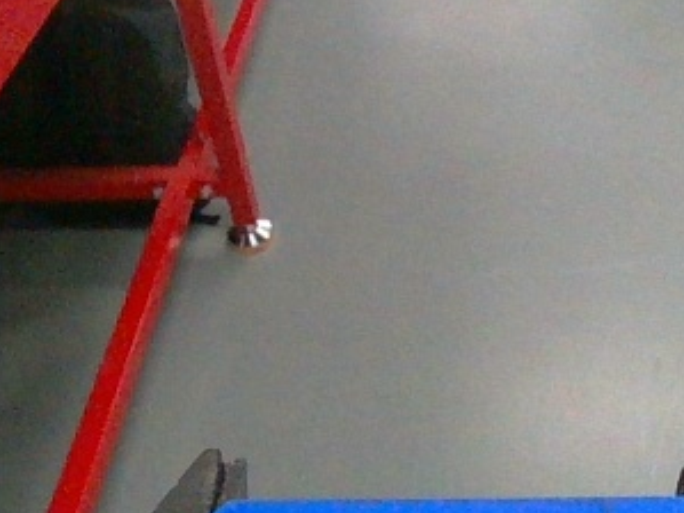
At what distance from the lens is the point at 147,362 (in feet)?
4.751

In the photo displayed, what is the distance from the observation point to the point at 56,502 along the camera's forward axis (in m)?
1.104

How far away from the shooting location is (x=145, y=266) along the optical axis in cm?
138.4

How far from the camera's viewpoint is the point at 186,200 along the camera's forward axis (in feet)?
4.945

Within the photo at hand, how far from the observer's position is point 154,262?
1395 millimetres

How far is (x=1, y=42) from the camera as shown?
753mm
